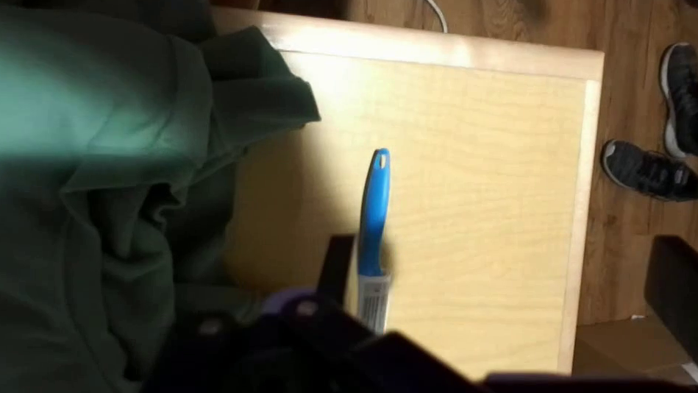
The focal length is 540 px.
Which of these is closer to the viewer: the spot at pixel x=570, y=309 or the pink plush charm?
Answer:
not visible
